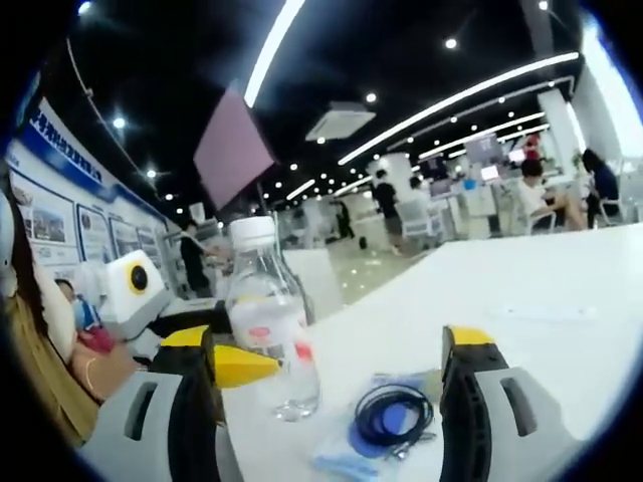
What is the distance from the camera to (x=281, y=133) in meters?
3.275

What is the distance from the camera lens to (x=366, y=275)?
11.687ft

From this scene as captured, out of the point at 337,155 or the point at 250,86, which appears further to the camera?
the point at 337,155

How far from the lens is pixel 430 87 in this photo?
265.2 cm

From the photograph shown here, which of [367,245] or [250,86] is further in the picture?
[367,245]

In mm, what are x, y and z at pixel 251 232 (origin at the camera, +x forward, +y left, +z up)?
(132, 48, 3)

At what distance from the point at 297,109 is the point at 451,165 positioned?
12.301 ft

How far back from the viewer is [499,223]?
2573 millimetres

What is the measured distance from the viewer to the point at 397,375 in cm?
31.7

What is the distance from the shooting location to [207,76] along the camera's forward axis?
146.9 centimetres

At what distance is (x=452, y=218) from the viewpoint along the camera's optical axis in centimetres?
312.2

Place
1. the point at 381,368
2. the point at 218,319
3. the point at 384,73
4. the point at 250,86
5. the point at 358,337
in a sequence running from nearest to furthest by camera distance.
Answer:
the point at 218,319 < the point at 381,368 < the point at 358,337 < the point at 250,86 < the point at 384,73

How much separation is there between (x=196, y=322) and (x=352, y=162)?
5234mm

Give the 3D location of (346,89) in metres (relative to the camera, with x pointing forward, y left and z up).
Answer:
(2.531, -0.287, 2.120)

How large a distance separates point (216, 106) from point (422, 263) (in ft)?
3.534

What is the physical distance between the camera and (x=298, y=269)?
2.086 meters

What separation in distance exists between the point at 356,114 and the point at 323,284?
2.483 meters
